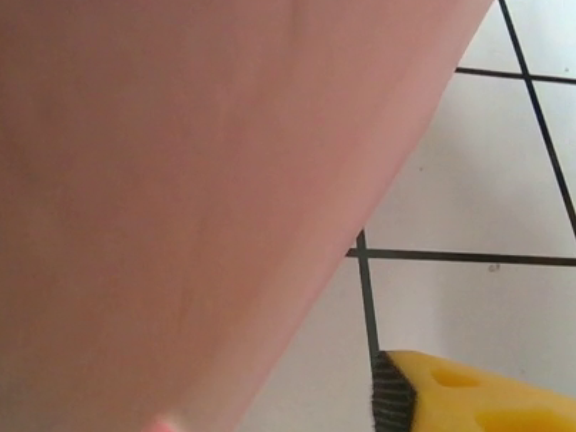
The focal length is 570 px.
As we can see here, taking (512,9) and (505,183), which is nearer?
(505,183)

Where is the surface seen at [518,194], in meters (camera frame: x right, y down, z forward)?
(0.102, -0.010, 0.260)

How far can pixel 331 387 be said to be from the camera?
20.4cm

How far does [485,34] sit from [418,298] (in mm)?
157

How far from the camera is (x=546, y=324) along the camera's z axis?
235 mm

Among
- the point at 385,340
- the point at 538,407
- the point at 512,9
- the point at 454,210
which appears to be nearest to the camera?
the point at 538,407

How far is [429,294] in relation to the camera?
22.9 cm

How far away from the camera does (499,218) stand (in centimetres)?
25.2

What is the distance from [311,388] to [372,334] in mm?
32

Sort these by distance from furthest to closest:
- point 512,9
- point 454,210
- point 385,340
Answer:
1. point 512,9
2. point 454,210
3. point 385,340

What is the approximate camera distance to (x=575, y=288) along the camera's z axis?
0.805ft

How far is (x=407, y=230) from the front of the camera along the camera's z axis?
239 mm

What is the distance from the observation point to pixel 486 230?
0.813 feet

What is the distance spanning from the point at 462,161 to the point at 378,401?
0.19 m

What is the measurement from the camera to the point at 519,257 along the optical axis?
24.6cm

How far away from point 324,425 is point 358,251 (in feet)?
0.22

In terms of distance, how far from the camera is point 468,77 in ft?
0.94

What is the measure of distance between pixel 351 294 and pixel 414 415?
0.470 feet

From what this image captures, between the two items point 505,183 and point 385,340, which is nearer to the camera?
point 385,340

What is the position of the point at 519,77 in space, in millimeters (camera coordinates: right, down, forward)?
(117, -71, 293)

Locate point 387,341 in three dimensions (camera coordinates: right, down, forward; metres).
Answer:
(0.036, 0.046, 0.216)

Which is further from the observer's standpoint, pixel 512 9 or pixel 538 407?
pixel 512 9

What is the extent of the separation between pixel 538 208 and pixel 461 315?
0.222 ft
